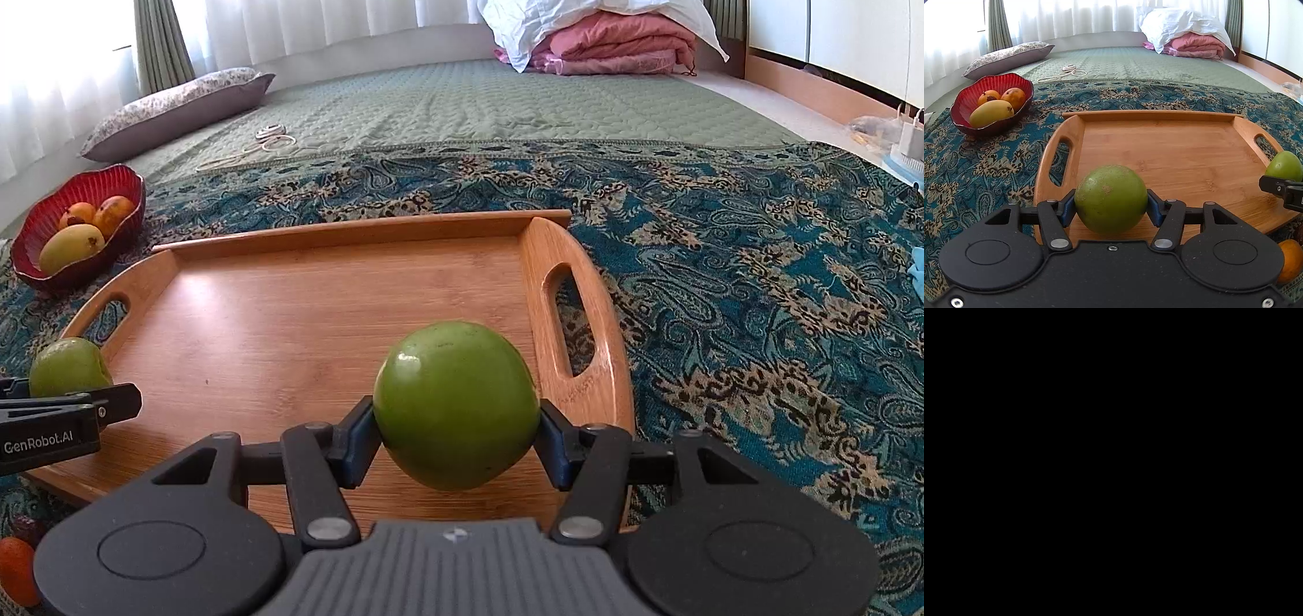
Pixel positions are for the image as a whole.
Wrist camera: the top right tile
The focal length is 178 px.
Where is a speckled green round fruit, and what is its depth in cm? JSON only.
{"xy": [1111, 198], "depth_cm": 11.3}
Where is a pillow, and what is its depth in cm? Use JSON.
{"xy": [1007, 57], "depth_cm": 90.3}
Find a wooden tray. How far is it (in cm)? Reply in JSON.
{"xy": [1173, 154], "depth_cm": 24.1}
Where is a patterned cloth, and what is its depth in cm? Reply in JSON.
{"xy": [983, 166], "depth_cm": 23.6}
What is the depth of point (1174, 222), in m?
0.076
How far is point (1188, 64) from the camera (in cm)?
83.6
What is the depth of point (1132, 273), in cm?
4.6
